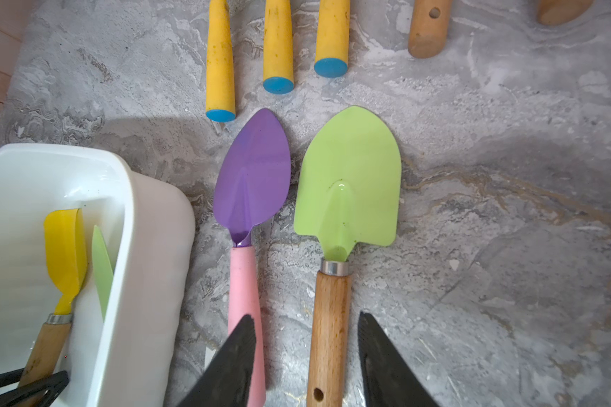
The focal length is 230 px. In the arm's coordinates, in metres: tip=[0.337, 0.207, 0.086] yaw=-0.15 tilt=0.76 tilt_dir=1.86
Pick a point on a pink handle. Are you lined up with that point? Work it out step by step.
Pink handle: pixel (244, 299)
Spot straight below the gripper: (342, 302)
Gap right in the picture ≈ -0.066 m
Gap up in the picture ≈ -0.003 m
Picture right, in the arm's axes = (cos(yaw), sin(yaw)) = (cos(-0.15), sin(-0.15)) = (0.989, -0.149)
Picture up, in the arm's axes = (-sin(yaw), cos(yaw)) = (0.149, 0.989)
Move = gap right · picture right + gap up · picture up = -0.066 · (0.989, -0.149) + (-0.003) · (0.149, 0.989) = (-0.066, 0.007) m
Goal = tip + move = (0.337, 0.207) + (-0.066, 0.007) = (0.271, 0.214) m
Distance to move = √((-0.066)² + 0.007²) = 0.066 m
Lined up (within 0.02 m)? 0.066 ≥ 0.02, so no
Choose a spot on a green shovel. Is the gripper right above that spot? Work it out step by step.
Green shovel: pixel (347, 203)
Spot straight below the gripper: (342, 302)
Gap right in the picture ≈ 0.003 m
Gap up in the picture ≈ 0.057 m
Picture right, in the arm's axes = (cos(yaw), sin(yaw)) = (cos(-0.15), sin(-0.15)) = (0.989, -0.149)
Picture up, in the arm's axes = (-sin(yaw), cos(yaw)) = (0.149, 0.989)
Move = gap right · picture right + gap up · picture up = 0.003 · (0.989, -0.149) + 0.057 · (0.149, 0.989) = (0.011, 0.056) m
Goal = tip + move = (0.337, 0.207) + (0.011, 0.056) = (0.348, 0.263) m
Distance to move = √(0.011² + 0.056²) = 0.057 m
Lined up (within 0.02 m)? 0.057 ≥ 0.02, so no
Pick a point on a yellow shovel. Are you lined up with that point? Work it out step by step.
Yellow shovel: pixel (64, 232)
Spot straight below the gripper: (342, 302)
Gap right in the picture ≈ -0.295 m
Gap up in the picture ≈ 0.041 m
Picture right, in the arm's axes = (cos(yaw), sin(yaw)) = (cos(-0.15), sin(-0.15)) = (0.989, -0.149)
Picture up, in the arm's axes = (-sin(yaw), cos(yaw)) = (0.149, 0.989)
Move = gap right · picture right + gap up · picture up = -0.295 · (0.989, -0.149) + 0.041 · (0.149, 0.989) = (-0.286, 0.085) m
Goal = tip + move = (0.337, 0.207) + (-0.286, 0.085) = (0.051, 0.292) m
Distance to move = √((-0.286)² + 0.085²) = 0.298 m
Lined up (within 0.02 m)? 0.298 ≥ 0.02, so no
